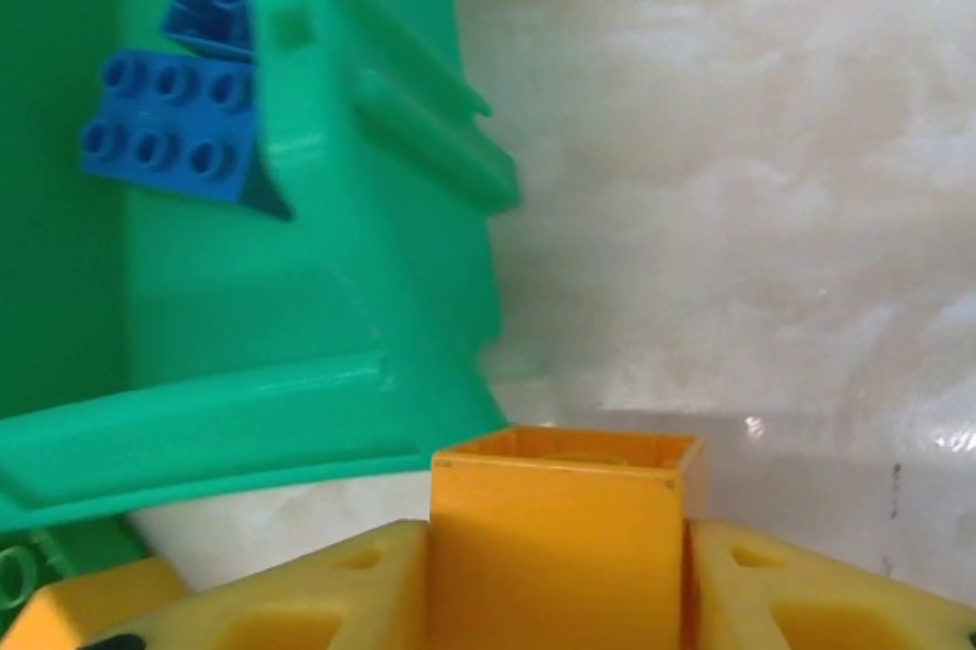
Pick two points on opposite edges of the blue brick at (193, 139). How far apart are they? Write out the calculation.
Real size ≈ 3.1 cm
Edges: (182, 193), (212, 59)
Size in the image = √((212 − 182)² + (193 − 59)²) = 137 px
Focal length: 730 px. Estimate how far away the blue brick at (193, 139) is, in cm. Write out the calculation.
Depth = focal length × real size / size in the image = 730 × 3.1 / 137 = 16.5 cm
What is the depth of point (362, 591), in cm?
7.1
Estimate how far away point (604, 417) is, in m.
0.148
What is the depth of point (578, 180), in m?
0.157
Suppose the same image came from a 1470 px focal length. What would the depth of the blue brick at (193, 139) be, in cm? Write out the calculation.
Depth = focal length × real size / size in the image = 1470 × 3.1 / 137 = 33.3 cm
